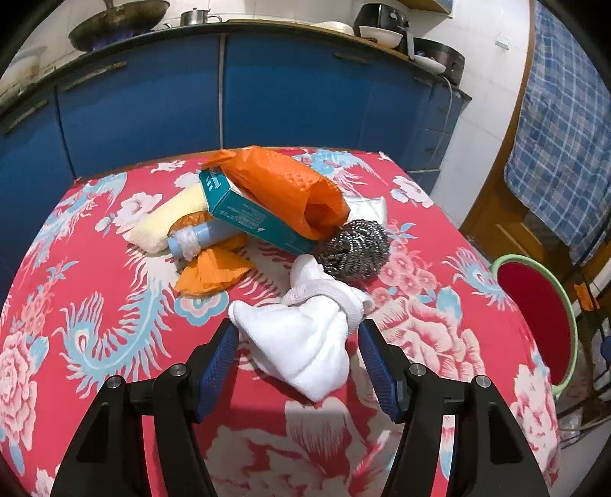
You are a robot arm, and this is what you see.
Input: How wide must the gripper open to fit around the orange bag located at column 293, row 192?
Output: ~2.7 centimeters
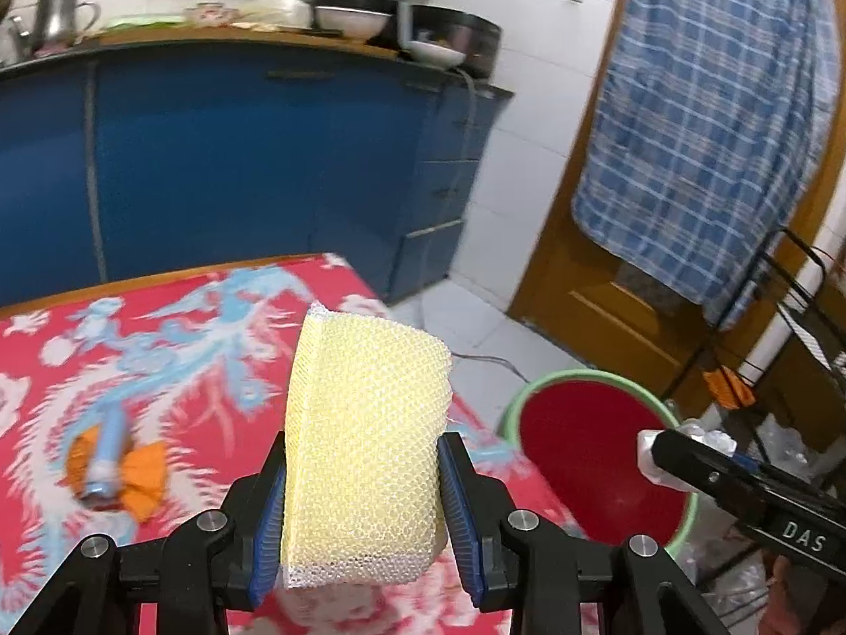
Input: How wide must the gripper open to fit around the yellow sponge?
Output: ~4.2 centimeters
